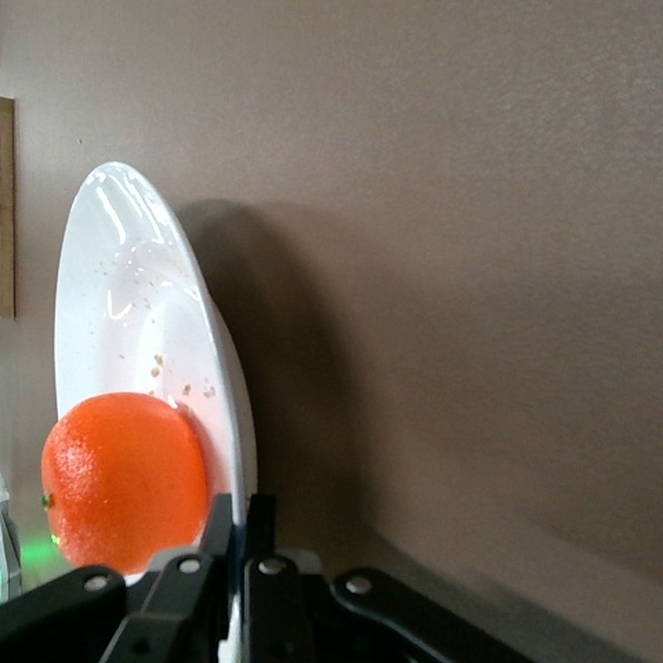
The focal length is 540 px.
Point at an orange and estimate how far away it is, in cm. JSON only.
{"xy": [123, 466], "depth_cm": 19.0}
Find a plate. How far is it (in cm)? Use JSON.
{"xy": [138, 323], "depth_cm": 26.1}
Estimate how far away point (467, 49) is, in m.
0.125
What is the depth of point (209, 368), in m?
0.206
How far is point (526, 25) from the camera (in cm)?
11.3
